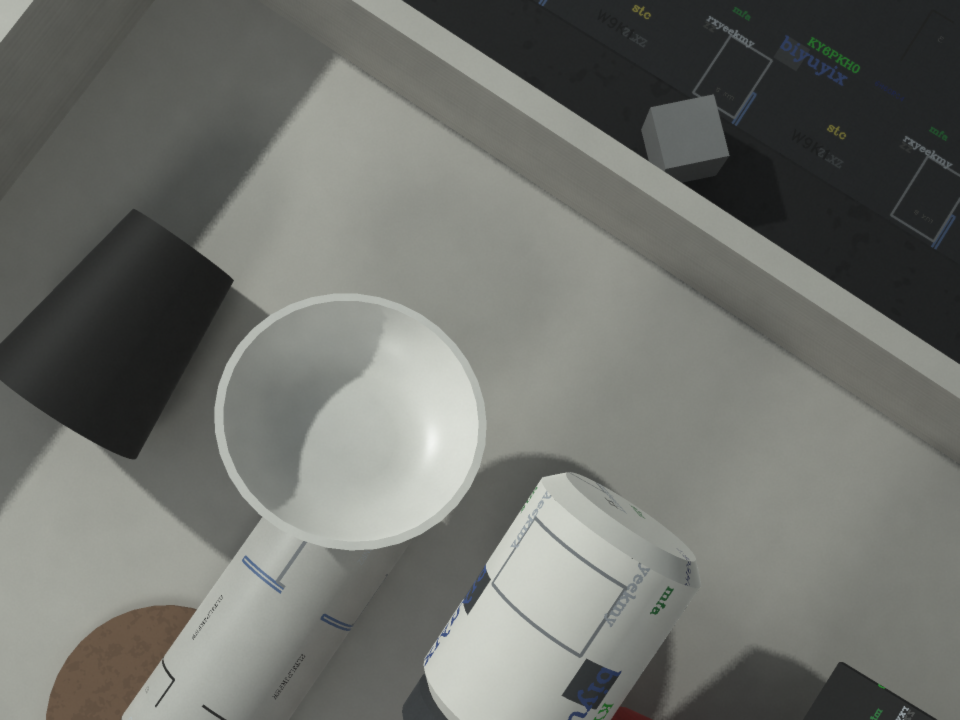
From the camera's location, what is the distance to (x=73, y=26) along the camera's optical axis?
1.506ft

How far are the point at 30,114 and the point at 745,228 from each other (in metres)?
0.30

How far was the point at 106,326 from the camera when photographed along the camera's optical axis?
0.42 metres

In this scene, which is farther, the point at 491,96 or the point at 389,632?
the point at 389,632

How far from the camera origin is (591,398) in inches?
18.78

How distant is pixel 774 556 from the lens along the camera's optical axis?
46.8 cm

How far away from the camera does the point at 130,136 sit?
49.3 cm

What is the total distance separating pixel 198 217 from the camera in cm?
48.8

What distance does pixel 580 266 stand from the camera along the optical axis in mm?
485

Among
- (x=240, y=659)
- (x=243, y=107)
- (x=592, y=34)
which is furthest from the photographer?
(x=592, y=34)

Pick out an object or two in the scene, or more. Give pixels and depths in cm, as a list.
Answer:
- bowl [350,421]: 41.8 cm

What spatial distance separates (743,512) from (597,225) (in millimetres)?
137

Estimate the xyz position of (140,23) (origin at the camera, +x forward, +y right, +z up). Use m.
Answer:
(0.500, -0.151, 0.150)

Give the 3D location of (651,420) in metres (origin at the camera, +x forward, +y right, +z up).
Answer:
(0.476, 0.073, -0.026)

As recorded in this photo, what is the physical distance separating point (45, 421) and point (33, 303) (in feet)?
0.17

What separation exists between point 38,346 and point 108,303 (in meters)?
0.03

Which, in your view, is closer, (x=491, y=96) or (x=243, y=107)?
(x=491, y=96)

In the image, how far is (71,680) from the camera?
45.7cm
